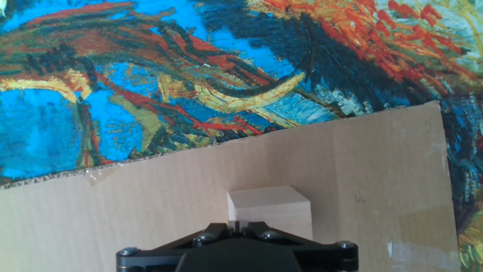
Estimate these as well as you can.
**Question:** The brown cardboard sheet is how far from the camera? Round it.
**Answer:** 13 in

